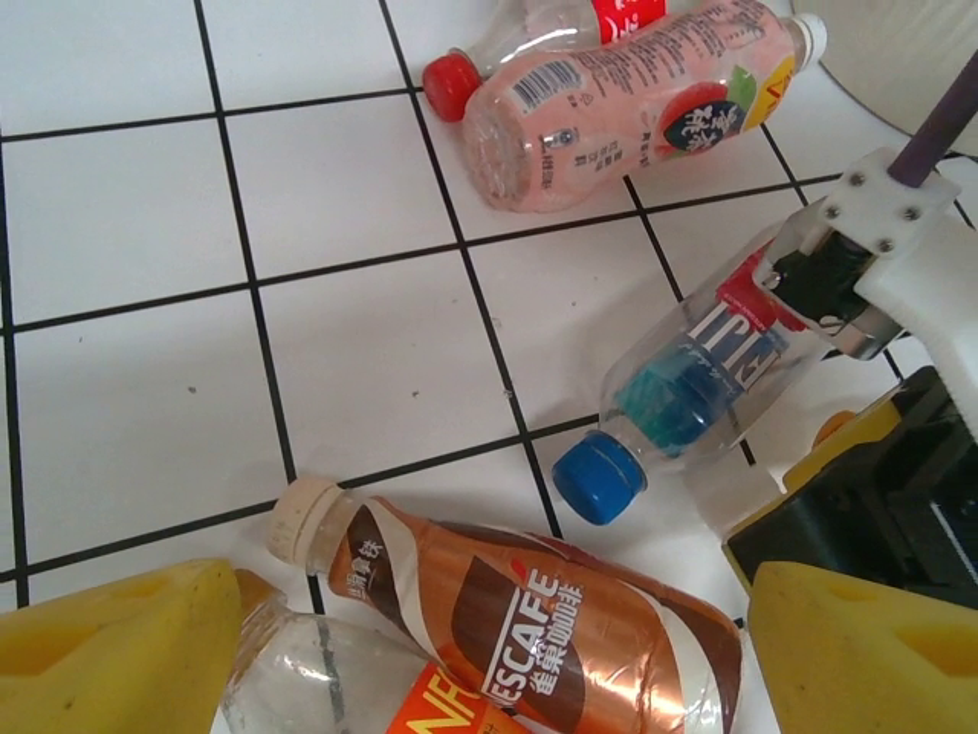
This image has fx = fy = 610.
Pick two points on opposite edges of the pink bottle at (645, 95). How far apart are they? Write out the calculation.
Real span ≈ 5.8 cm
Endpoints: (623, 40), (670, 156)
Span in pixels = sqrt((670 - 623)^2 + (156 - 40)^2) = 125 px
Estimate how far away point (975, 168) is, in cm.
36.9
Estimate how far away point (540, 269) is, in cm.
29.9
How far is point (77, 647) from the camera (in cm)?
6.7
